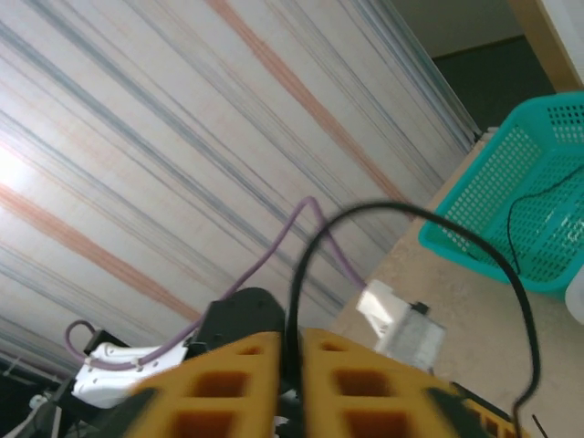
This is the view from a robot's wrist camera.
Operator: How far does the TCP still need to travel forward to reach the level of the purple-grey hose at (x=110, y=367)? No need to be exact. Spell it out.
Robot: twenty-two centimetres
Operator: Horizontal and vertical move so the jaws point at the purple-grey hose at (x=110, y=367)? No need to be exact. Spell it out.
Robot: twenty-one centimetres to the left, twenty-six centimetres down
